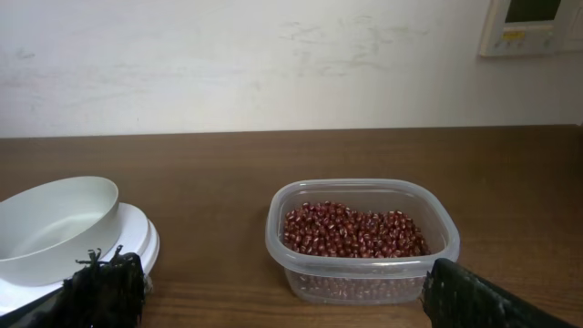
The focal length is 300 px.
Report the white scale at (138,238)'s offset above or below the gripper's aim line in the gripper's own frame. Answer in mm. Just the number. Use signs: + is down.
127

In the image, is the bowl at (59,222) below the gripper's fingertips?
No

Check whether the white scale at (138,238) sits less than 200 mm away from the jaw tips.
No

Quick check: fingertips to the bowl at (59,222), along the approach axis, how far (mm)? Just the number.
190

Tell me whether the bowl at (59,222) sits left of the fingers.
Yes

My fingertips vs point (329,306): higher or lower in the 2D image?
Higher

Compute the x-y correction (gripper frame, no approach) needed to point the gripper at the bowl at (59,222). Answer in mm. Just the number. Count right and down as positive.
[-251, 120]

